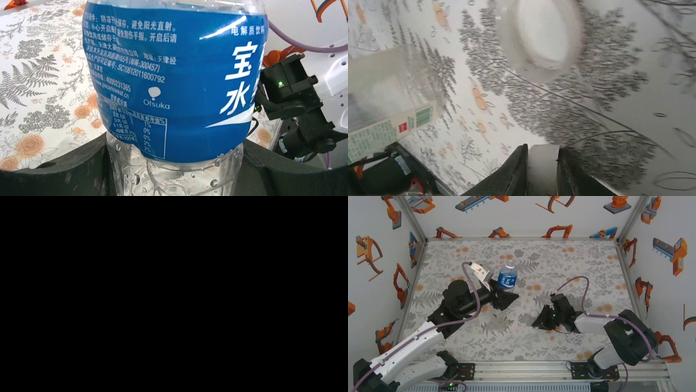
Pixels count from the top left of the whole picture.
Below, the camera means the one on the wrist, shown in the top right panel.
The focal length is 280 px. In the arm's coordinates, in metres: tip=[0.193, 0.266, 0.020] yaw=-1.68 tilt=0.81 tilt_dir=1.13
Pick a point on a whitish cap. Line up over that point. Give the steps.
Whitish cap: pixel (543, 176)
Going straight down, the gripper lands at: (542, 153)
Offset right in the image ≈ 0.012 m
Offset up in the image ≈ 0.001 m
Image right, in the arm's axes = (cos(yaw), sin(yaw)) = (cos(-1.68), sin(-1.68)) = (-0.109, -0.994)
Image up, in the arm's axes = (-sin(yaw), cos(yaw)) = (0.994, -0.109)
Move = offset right * image right + offset up * image up = 0.012 * (-0.109, -0.994) + 0.001 * (0.994, -0.109) = (0.000, -0.012) m
Target = tip + move = (0.193, 0.266) + (0.000, -0.012) = (0.193, 0.254) m
Distance to move = sqrt(0.000^2 + (-0.012)^2) = 0.012 m
Lined up before the move (within 0.02 m)? 0.012 < 0.02, so yes
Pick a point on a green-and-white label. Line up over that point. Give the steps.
Green-and-white label: pixel (371, 129)
Going straight down, the gripper lands at: (542, 153)
Offset right in the image ≈ -0.116 m
Offset up in the image ≈ -0.018 m (measured parallel to the ground, though from here the point appears above the landing spot)
Image right, in the arm's axes = (cos(yaw), sin(yaw)) = (cos(-1.68), sin(-1.68)) = (-0.109, -0.994)
Image up, in the arm's axes = (-sin(yaw), cos(yaw)) = (0.994, -0.109)
Move = offset right * image right + offset up * image up = -0.116 * (-0.109, -0.994) + (-0.018) * (0.994, -0.109) = (-0.005, 0.117) m
Target = tip + move = (0.193, 0.266) + (-0.005, 0.117) = (0.188, 0.383) m
Distance to move = sqrt((-0.005)^2 + 0.117^2) = 0.117 m
Lined up before the move (within 0.02 m)? 0.117 >= 0.02, so no
